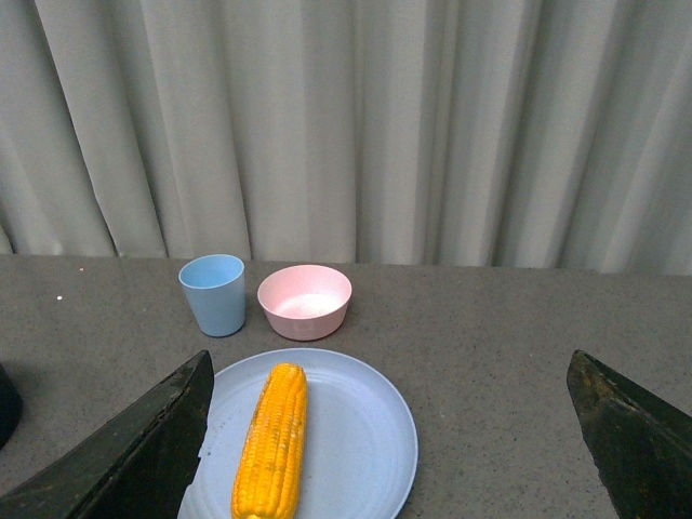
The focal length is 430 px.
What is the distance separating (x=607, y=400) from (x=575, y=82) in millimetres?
582

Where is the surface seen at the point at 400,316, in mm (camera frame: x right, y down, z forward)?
(71, 68, 571)

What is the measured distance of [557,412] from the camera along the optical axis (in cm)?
43.0

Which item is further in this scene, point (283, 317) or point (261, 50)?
point (261, 50)

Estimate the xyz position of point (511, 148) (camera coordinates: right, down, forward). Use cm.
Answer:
(23.7, -16.7, 61.5)

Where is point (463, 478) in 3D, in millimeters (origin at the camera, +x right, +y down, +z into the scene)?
(101, 185, 371)

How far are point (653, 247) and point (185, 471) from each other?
767 mm

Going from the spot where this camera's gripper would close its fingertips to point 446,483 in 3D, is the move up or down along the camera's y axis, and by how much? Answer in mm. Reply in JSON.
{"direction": "down", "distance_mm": 166}

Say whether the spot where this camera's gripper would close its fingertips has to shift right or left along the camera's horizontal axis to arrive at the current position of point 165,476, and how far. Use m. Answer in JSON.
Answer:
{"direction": "left", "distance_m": 0.037}

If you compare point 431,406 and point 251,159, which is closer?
point 431,406

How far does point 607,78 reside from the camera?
0.549m

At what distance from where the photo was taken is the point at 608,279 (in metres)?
0.647

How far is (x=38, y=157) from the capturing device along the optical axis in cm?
62.3

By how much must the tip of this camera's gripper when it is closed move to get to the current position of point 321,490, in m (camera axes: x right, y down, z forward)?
(-0.029, 0.164, 0.254)

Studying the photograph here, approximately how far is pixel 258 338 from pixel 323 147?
27.4 centimetres

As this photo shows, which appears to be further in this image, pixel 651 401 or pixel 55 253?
pixel 55 253

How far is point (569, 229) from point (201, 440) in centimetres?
72.0

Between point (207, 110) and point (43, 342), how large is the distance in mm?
362

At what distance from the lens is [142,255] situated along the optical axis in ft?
2.358

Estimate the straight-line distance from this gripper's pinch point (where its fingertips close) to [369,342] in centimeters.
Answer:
43.4

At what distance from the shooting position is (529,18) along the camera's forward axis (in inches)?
20.34

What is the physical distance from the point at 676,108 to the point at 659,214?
161mm

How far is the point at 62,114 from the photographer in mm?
601

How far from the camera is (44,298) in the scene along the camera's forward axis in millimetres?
615

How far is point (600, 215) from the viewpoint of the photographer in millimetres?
652

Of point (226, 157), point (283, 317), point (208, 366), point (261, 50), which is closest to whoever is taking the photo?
point (208, 366)

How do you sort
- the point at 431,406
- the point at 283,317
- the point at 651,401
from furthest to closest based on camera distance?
the point at 283,317
the point at 431,406
the point at 651,401
